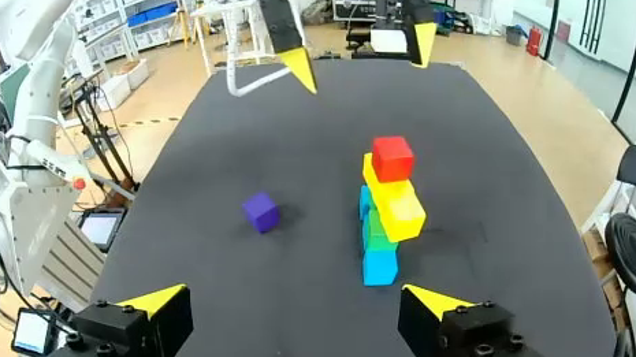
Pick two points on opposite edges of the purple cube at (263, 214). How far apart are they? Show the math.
True size ≈ 4.6 cm
Edge pixels: (250, 197), (273, 227)
Size in pixels = √((273 − 250)² + (227 − 197)²) = 38 px
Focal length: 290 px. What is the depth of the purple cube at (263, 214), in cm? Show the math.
Depth = focal length × true size ÷ size in pixels = 290 × 4.6 ÷ 38 = 35.1 cm
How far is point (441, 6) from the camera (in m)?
3.12
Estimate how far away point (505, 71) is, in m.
2.38
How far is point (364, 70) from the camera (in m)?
0.64
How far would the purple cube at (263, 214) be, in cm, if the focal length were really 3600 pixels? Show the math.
Depth = focal length × true size ÷ size in pixels = 3600 × 4.6 ÷ 38 = 435.8 cm
